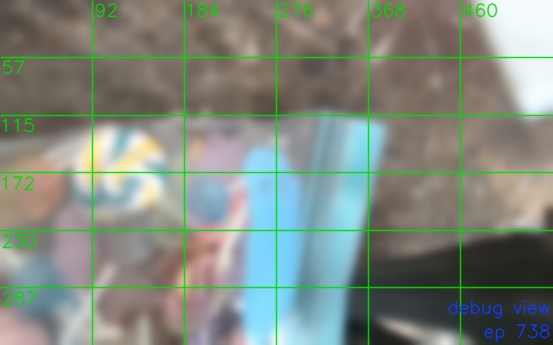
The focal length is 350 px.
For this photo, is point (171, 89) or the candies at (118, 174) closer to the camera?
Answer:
candies at (118, 174)
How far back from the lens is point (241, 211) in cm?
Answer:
11.1
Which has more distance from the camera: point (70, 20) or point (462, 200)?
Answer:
point (462, 200)
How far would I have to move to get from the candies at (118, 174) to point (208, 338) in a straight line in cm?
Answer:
5.3
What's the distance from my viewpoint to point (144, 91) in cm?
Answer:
11.8
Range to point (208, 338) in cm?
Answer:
10.5
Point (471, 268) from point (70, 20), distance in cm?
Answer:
14.3
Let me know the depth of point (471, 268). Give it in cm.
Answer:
11.0
